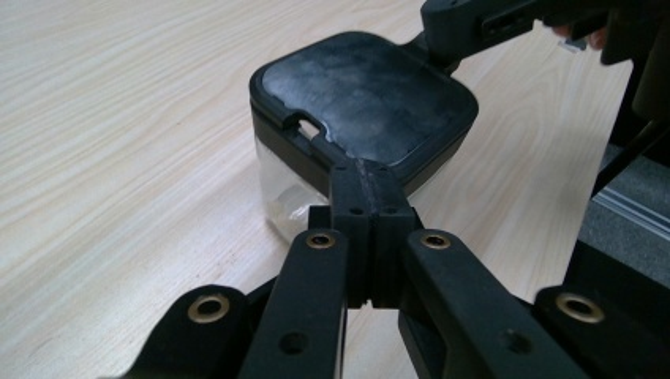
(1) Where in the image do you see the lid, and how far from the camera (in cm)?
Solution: (364, 95), 12.8 cm
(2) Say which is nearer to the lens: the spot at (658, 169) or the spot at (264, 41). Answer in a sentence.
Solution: Of the two, the spot at (658, 169) and the spot at (264, 41), the one nearest the camera is the spot at (264, 41).
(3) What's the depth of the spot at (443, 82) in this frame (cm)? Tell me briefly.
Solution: The depth of the spot at (443, 82) is 13.8 cm.
